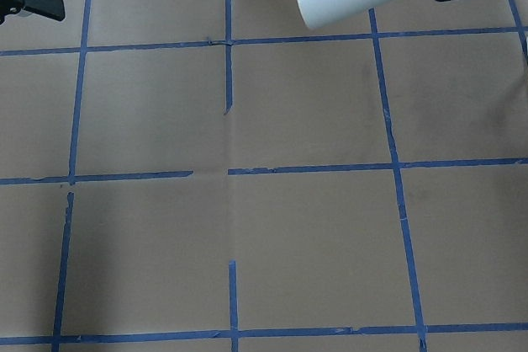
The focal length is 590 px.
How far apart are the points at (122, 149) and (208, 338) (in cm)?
31.9
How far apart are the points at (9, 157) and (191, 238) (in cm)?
31.7
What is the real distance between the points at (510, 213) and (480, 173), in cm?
7.1
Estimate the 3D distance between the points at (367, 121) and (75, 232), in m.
0.473
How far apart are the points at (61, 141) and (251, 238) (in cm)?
33.6
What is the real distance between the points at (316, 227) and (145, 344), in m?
0.287
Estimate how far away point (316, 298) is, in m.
0.799
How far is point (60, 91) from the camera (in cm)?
95.8
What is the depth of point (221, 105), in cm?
93.6
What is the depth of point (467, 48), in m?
0.950
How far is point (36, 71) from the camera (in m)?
0.983
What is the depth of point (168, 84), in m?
0.954
